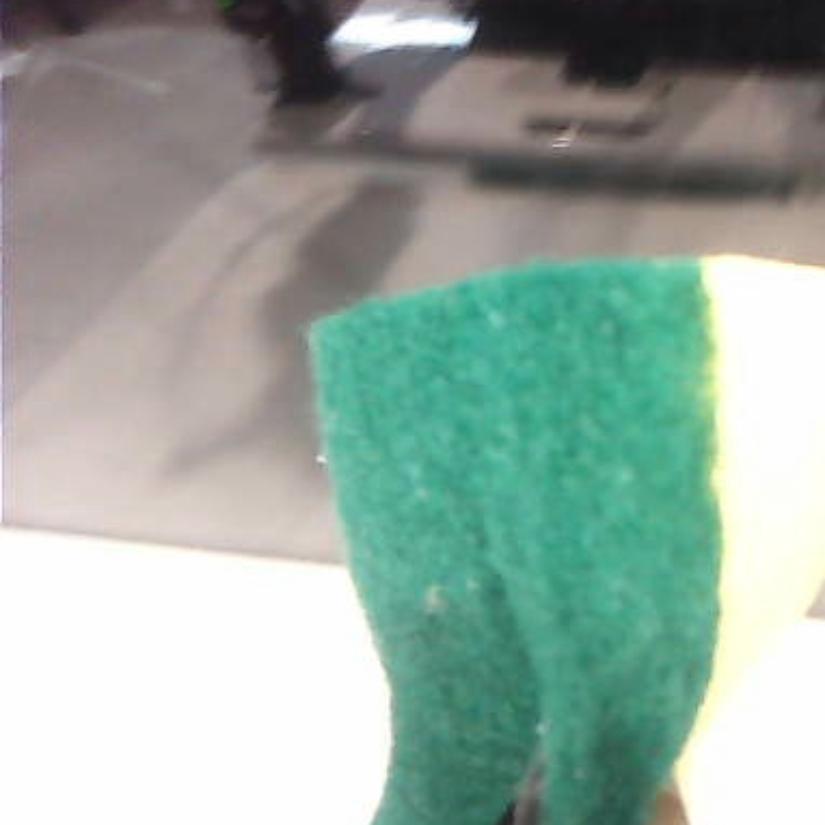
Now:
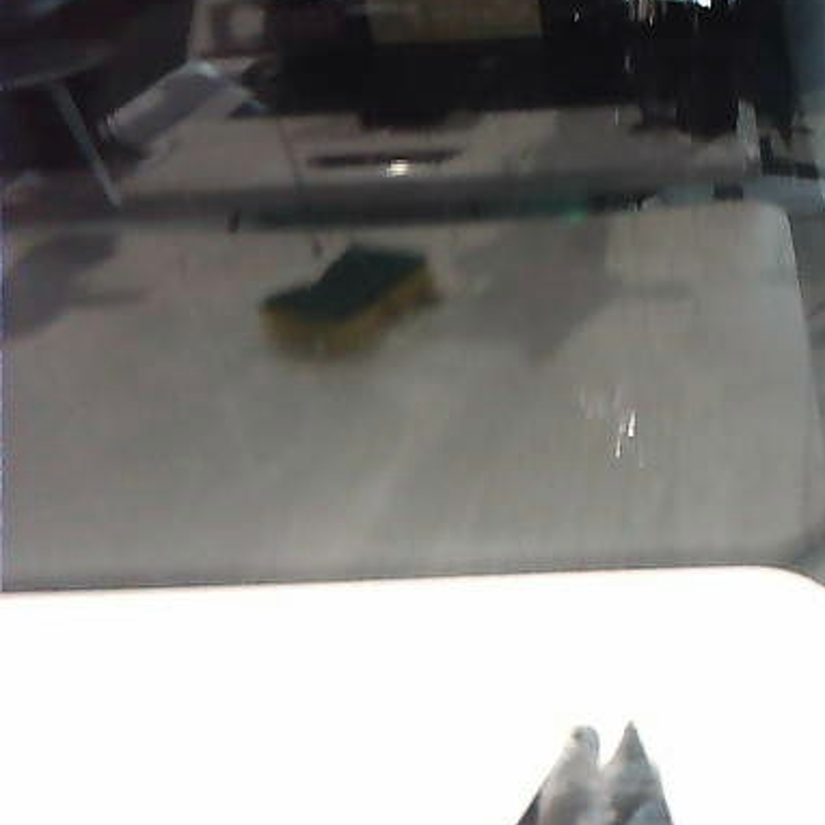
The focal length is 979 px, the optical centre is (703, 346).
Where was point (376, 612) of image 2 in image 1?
hidden
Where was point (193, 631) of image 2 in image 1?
hidden
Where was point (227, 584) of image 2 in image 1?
hidden
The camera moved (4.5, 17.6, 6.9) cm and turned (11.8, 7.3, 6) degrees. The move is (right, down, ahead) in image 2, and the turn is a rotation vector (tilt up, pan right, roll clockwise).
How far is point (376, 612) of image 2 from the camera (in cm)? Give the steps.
Same point in image 1: hidden, so can't triangulate
Depth ~ 45.6 cm
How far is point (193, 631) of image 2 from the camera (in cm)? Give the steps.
Same point in image 1: hidden, so can't triangulate
Depth ~ 45.0 cm
